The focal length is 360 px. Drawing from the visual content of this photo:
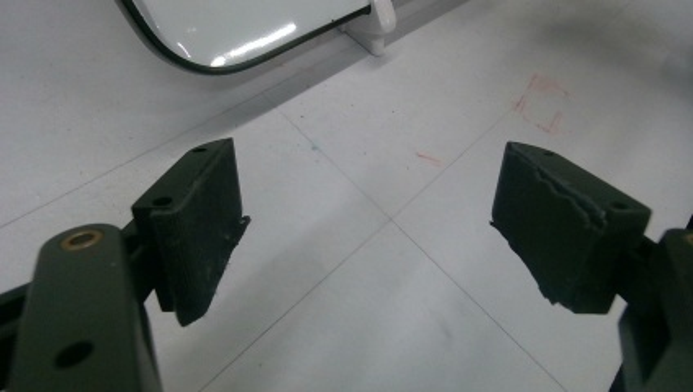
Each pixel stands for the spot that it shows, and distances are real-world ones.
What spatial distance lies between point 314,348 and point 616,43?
0.316m

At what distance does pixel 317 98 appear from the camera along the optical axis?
0.620 feet

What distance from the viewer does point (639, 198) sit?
0.195 metres

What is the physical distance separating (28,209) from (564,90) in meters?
0.291

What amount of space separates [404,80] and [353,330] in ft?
0.469

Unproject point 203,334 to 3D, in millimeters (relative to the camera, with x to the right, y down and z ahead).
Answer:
(-51, 49, 125)

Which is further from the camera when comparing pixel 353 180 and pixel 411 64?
pixel 411 64

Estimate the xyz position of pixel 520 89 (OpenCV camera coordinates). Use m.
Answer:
(0.110, -0.068, 0.223)

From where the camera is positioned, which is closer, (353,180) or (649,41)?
(353,180)

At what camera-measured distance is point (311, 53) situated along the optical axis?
0.674 feet

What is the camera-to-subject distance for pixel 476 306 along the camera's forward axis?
0.148 meters

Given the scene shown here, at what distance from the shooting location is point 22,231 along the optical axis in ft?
0.430

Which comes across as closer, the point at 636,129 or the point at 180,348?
the point at 180,348

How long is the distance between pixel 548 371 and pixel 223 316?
0.129 m

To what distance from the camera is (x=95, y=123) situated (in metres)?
0.159

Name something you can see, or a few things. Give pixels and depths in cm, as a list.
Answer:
- board [228,31]: 14.8 cm

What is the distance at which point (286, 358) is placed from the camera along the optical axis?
0.126m

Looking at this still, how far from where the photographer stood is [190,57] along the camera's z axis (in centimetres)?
14.1
